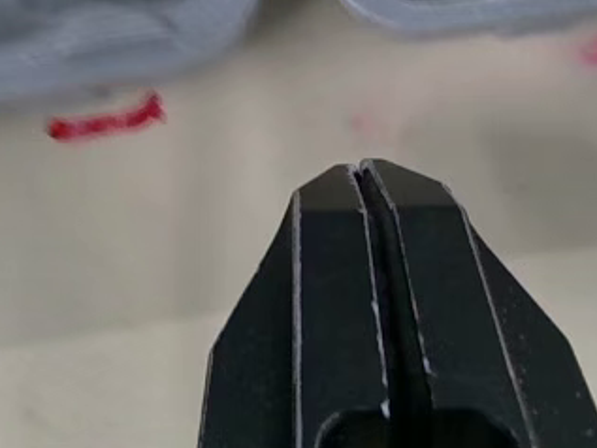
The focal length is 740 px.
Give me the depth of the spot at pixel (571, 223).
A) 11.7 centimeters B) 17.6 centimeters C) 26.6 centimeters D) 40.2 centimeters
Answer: A)
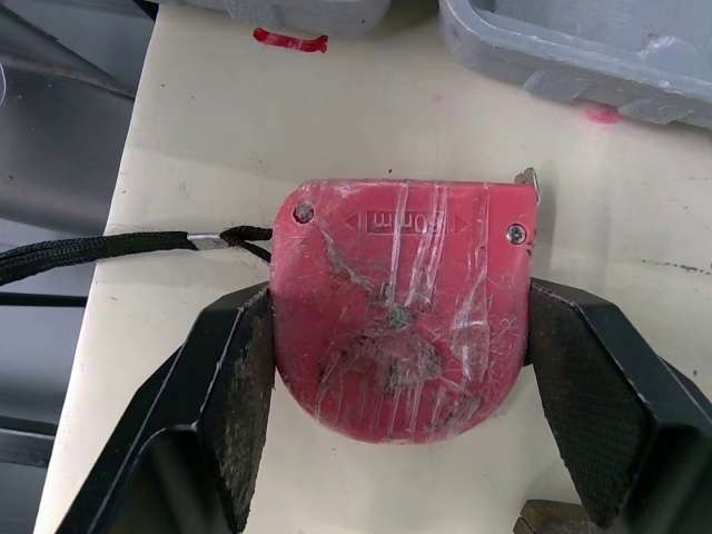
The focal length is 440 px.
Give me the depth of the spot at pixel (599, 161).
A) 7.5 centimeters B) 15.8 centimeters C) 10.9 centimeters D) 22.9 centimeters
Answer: C)
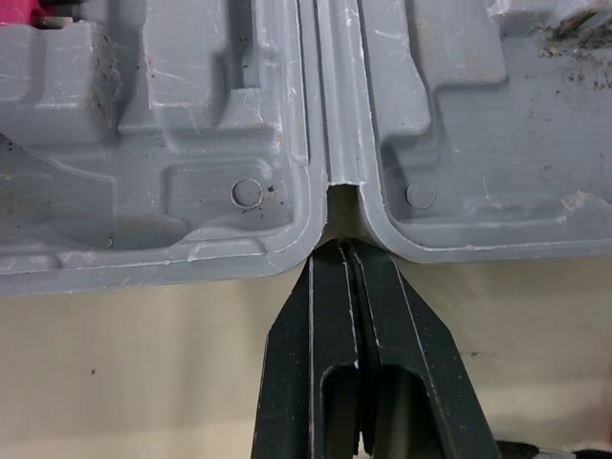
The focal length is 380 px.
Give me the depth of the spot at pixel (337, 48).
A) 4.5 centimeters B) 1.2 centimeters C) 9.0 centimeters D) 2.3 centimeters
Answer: C)
